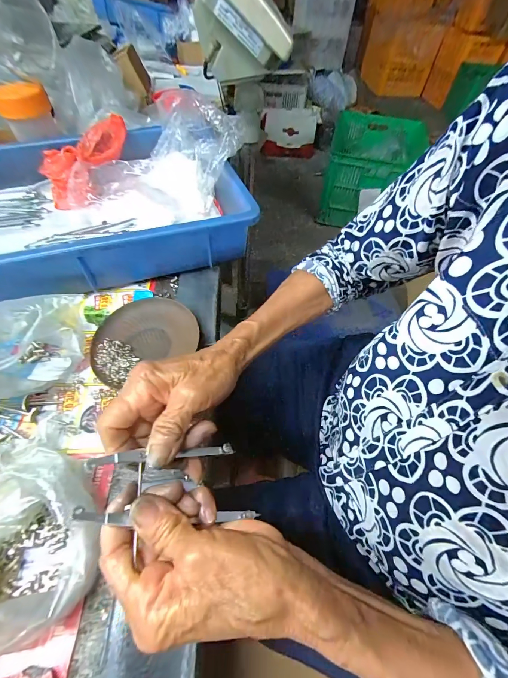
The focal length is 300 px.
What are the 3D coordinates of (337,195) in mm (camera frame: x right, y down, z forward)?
(463, -798, 1644)

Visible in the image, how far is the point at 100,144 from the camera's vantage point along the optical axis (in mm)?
490

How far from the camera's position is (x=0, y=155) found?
0.466m

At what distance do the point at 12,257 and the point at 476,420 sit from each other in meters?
0.423

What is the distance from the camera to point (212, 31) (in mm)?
480

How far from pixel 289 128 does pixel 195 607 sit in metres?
2.918

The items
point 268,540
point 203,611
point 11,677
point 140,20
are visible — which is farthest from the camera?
point 140,20

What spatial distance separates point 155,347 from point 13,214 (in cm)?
37.2

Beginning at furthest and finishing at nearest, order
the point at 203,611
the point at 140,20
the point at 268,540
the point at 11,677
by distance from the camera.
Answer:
the point at 140,20 → the point at 11,677 → the point at 268,540 → the point at 203,611

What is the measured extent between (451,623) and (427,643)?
2.8cm

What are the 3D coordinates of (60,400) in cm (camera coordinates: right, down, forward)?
(-19.3, 6.2, 29.5)

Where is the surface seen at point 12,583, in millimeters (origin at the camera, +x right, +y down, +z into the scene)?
(-173, 174, 211)

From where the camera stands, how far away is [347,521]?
0.295 m

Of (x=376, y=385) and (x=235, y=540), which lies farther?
(x=376, y=385)

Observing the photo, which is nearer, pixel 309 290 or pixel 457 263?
pixel 457 263

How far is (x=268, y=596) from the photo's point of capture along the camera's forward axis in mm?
139

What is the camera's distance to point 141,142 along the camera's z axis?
0.505m

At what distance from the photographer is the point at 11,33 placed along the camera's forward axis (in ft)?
1.918

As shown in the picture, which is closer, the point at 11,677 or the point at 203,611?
the point at 203,611

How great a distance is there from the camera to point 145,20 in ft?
4.431

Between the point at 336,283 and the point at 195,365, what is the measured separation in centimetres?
18.1

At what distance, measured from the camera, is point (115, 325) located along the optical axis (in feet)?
1.109

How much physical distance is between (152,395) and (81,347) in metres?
0.177
